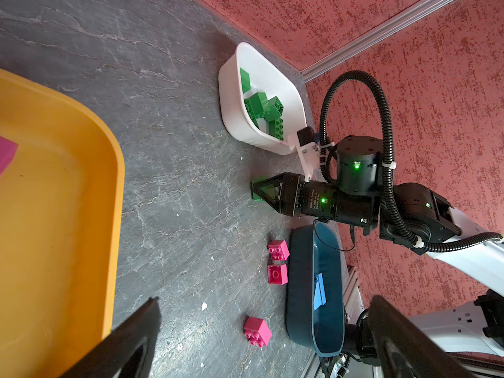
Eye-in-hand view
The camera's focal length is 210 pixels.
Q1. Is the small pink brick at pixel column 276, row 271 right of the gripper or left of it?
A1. right

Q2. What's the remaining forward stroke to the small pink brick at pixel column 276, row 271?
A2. 23.1 centimetres

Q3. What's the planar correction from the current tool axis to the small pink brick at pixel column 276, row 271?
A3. 2.6 centimetres to the right, then 22.4 centimetres down

